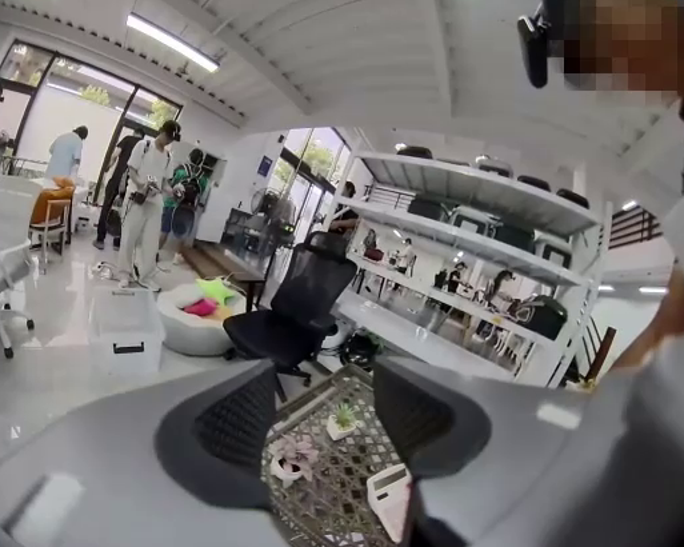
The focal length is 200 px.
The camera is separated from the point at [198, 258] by 2.76 m.
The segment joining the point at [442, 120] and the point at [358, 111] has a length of 1.03 m.
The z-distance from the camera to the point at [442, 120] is 1.65 m.
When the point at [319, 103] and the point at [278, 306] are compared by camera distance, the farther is the point at [319, 103].
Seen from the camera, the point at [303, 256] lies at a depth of 1.44 m.
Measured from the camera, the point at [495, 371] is 1.33 m away.
